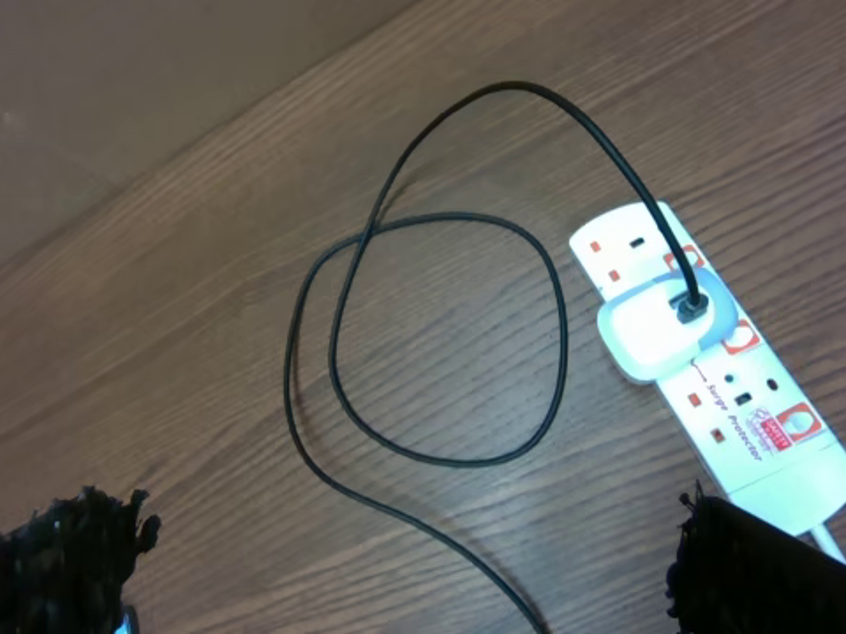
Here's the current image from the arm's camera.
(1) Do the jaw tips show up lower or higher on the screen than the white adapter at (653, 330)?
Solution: Lower
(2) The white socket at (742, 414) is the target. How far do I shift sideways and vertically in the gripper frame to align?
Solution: Right: 18.2 centimetres, then down: 10.9 centimetres
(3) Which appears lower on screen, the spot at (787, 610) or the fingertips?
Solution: The spot at (787, 610)
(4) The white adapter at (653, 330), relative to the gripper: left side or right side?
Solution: Right
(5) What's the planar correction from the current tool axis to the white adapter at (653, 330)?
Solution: Right: 12.9 centimetres, then down: 6.4 centimetres
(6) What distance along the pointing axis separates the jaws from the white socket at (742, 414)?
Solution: Roughly 19.1 centimetres
